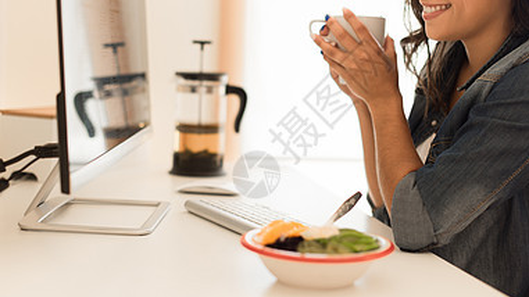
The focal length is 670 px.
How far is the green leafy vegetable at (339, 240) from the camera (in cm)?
75.5
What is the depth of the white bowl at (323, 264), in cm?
74.1
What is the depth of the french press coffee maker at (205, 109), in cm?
169.1
